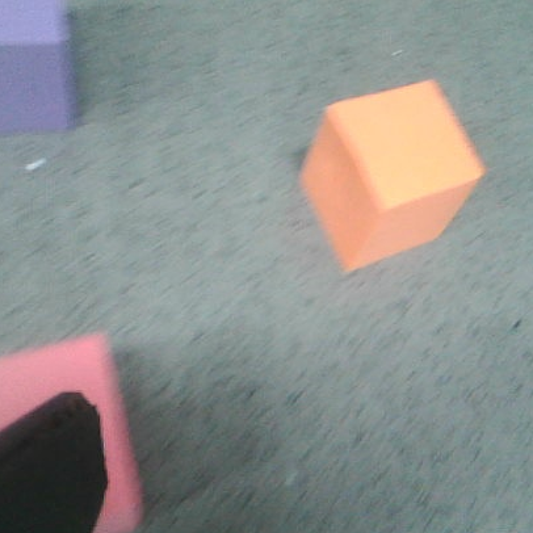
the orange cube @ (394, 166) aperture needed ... 0.086 m
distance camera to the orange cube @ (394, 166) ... 0.295 m
